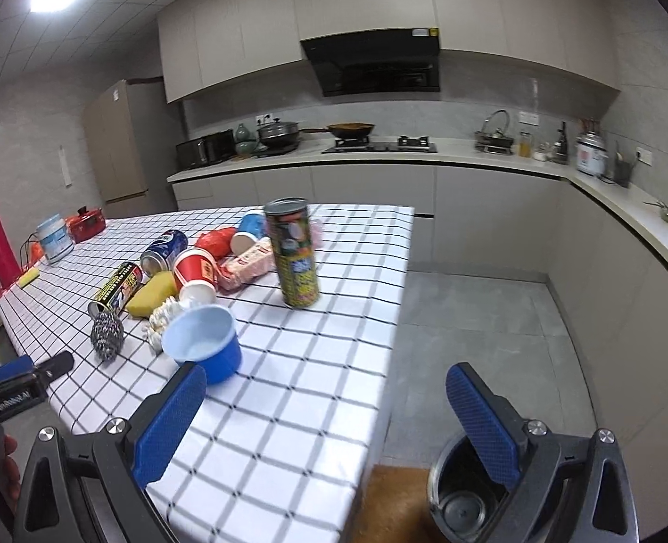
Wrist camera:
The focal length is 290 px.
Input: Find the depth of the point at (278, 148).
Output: 77.5 in
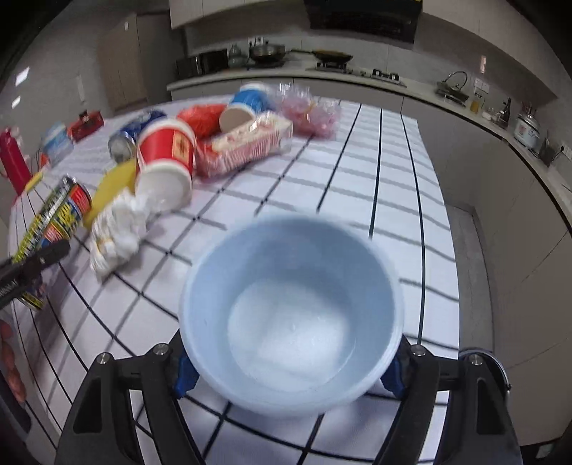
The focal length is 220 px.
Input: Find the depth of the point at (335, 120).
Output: 9.8 in
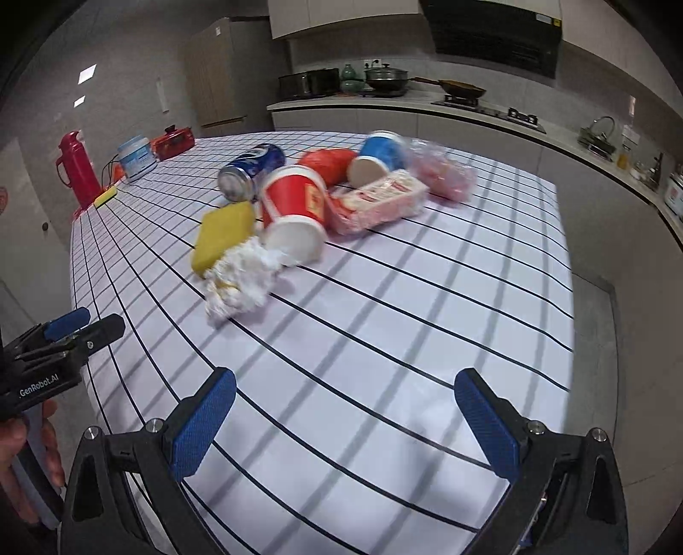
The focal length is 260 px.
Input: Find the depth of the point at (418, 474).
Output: 4.6 in
